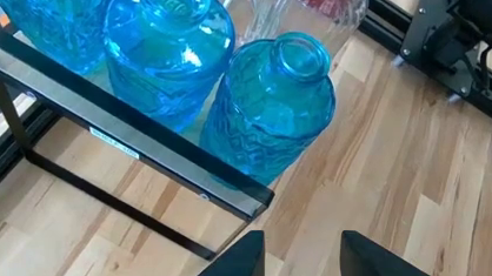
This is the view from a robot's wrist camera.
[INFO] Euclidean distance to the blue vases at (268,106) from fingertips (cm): 9.8
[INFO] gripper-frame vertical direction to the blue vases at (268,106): up
